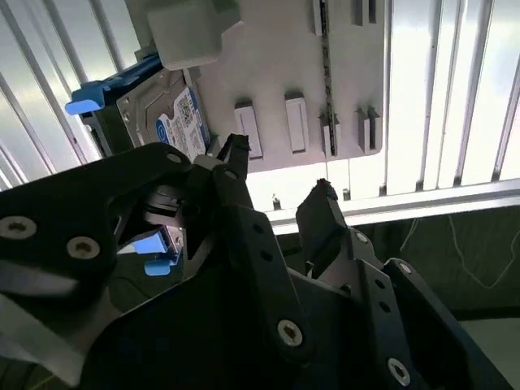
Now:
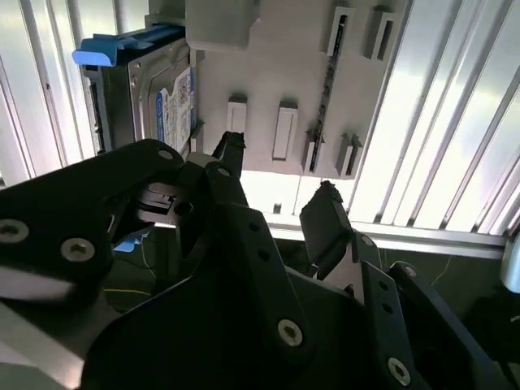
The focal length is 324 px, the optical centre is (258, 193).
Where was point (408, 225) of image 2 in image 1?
[455, 185]
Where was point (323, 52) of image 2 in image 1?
[312, 33]
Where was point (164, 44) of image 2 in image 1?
[152, 73]
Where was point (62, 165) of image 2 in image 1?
hidden
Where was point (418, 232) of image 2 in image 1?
[468, 190]
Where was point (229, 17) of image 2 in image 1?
[194, 31]
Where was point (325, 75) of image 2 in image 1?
[322, 56]
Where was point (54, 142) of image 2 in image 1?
hidden
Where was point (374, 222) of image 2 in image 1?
[417, 190]
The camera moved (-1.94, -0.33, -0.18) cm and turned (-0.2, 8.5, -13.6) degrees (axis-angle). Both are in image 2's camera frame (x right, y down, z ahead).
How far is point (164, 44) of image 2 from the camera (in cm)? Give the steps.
Match in image 1: (152, 73)
Lens distortion: small
With the camera's turn undone = (152, 73) rotated by (0.2, -8.5, 13.6) degrees = (130, 36)
Disparity in x = 130 − 164 = -34 px
Pixels from centre = 130 − 258 = -128 px
Depth = (focal length × move right − pixels from centre × move ahead) / disparity = (324 × (-1.94) − (-128) × (-0.18)) / (-34) = (-628.56 − 23.04) / (-34) = -651.6 / (-34) = 19.2 cm
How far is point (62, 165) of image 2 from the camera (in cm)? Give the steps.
Match in image 1: hidden, so can't triangulate
Depth by eye ≈ 35.5 cm
